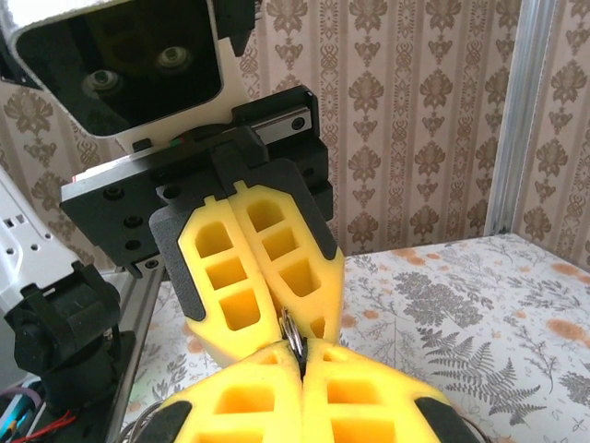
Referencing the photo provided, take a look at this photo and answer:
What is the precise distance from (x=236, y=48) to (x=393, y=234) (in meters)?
0.72

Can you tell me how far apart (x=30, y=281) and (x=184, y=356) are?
0.669ft

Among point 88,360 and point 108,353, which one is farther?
point 108,353

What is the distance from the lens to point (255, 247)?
114 millimetres

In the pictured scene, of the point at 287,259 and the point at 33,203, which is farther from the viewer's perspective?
the point at 33,203

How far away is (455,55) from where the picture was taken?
672 mm

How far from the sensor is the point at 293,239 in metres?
0.12

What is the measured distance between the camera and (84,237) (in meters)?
0.65

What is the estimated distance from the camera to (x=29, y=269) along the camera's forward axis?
0.32 meters

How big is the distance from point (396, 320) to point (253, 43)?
0.49m

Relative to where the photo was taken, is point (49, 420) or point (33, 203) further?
point (33, 203)

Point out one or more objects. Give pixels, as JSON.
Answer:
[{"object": "keyring", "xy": [292, 330]}]

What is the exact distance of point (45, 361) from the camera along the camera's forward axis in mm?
324

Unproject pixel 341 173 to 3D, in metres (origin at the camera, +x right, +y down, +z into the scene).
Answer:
(0.086, -0.093, 0.712)

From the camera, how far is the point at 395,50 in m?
0.65

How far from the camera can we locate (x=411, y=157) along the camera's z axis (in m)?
0.73

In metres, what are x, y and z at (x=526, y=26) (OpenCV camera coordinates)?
(0.428, -0.363, 0.664)

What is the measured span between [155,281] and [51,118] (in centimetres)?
31.3
